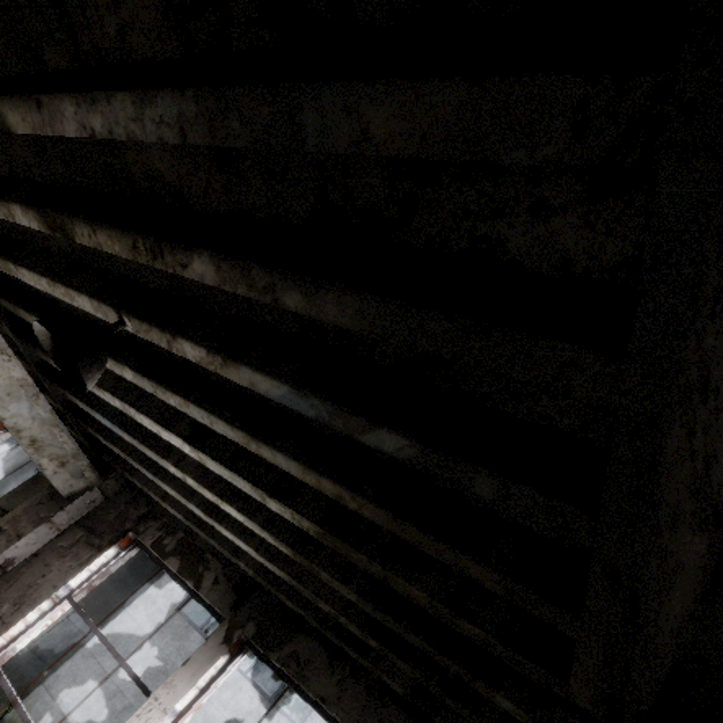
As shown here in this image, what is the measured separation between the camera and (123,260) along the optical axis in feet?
9.64

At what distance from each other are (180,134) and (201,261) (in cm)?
48

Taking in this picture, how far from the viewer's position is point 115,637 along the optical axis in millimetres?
15590

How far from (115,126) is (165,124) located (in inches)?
13.1

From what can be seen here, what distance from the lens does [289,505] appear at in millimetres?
2927

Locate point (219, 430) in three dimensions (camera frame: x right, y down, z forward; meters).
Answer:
(-0.80, 0.39, 2.95)

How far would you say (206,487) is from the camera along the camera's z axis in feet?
12.8

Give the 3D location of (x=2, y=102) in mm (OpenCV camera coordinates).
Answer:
(-1580, -1133, 2400)

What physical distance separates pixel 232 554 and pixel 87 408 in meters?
2.03

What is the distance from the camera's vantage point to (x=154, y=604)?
1627 centimetres

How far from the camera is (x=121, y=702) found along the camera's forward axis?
45.9ft

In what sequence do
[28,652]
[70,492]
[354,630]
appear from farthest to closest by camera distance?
1. [28,652]
2. [70,492]
3. [354,630]

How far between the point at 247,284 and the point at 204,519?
325 centimetres

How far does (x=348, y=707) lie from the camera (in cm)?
390

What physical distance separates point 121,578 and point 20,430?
1634cm

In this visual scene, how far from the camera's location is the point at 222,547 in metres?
4.70

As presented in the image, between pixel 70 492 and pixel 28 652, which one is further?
pixel 28 652

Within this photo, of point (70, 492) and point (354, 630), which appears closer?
point (354, 630)

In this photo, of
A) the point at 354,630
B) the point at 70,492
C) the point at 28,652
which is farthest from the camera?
the point at 28,652

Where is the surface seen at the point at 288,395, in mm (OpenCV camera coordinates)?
(-304, 146, 2154)

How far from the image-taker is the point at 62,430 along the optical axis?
5572 mm

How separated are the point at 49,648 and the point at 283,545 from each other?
63.7 feet
